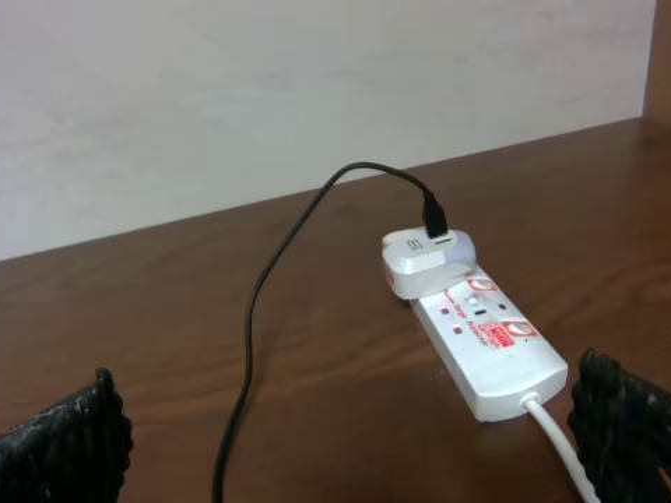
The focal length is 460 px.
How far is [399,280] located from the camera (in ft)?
1.191

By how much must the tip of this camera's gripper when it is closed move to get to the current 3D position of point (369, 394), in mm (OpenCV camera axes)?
(24, 64, 217)

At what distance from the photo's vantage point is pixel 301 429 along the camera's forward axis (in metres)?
0.297

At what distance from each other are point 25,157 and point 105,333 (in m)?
0.272

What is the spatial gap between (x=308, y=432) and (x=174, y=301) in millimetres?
223

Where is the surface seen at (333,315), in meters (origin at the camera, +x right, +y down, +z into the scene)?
(-0.002, 0.055, 0.391)

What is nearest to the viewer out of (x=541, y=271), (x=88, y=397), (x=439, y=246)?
(x=88, y=397)

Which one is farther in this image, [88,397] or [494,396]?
[494,396]

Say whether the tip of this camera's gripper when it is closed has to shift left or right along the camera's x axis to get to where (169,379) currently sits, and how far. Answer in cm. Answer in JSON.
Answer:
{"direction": "left", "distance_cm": 13.1}

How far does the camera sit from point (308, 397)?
12.55 inches

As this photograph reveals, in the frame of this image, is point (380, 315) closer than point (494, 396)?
No

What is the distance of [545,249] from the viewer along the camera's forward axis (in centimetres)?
41.9

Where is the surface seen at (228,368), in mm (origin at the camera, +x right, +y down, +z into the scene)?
(-84, 92, 357)

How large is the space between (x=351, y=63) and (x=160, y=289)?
1.147 feet

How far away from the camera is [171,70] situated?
1.721ft

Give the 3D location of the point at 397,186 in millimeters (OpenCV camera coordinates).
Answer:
(82, -85, 593)

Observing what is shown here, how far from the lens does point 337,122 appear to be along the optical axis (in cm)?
58.9

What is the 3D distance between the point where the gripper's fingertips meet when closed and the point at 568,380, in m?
0.253

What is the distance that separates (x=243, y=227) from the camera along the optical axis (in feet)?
1.859

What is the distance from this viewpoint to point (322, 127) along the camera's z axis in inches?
23.23

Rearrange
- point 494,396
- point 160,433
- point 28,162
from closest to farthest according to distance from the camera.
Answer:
1. point 494,396
2. point 160,433
3. point 28,162

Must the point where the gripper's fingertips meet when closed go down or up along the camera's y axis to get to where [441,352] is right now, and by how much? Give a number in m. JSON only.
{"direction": "down", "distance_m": 0.038}

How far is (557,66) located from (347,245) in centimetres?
39.2

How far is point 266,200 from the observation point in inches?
24.52

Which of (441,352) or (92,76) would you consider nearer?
(441,352)

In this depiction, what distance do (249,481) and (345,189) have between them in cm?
41.2

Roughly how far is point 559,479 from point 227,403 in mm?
216
